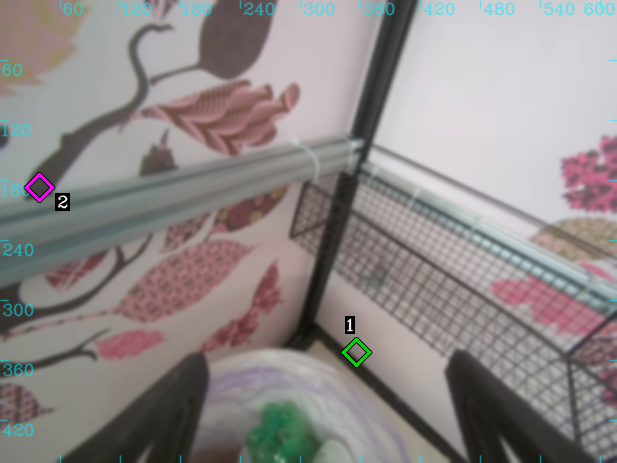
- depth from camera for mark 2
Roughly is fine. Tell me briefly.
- The range from the camera to mark 2 is 17cm.
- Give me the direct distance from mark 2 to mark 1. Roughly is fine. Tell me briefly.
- As the crow flies, mark 2 to mark 1 is 62cm.
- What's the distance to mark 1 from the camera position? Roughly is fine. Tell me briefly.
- Relative to the camera, mark 1 sits at a depth of 63cm.
